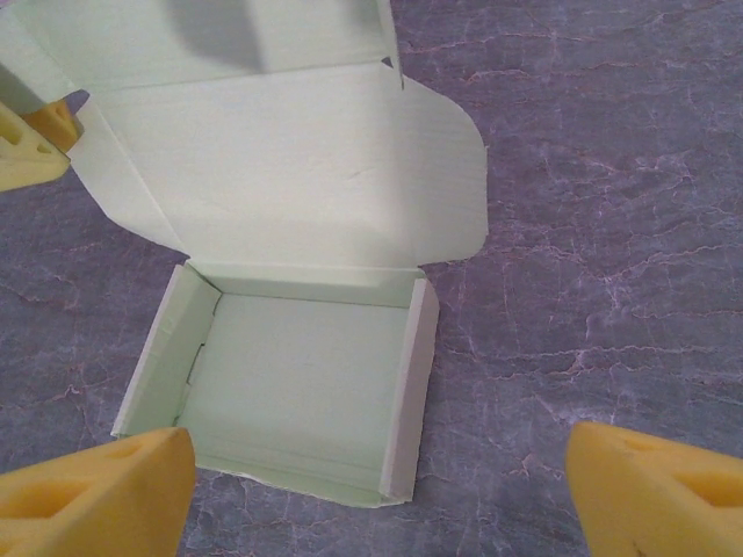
**If this image were projected onto a see-through screen, is the lid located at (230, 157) on the left or right for viewers behind the screen?**
Right

**If only the right half of the picture were kept, would the lid be cropped out?**
Yes

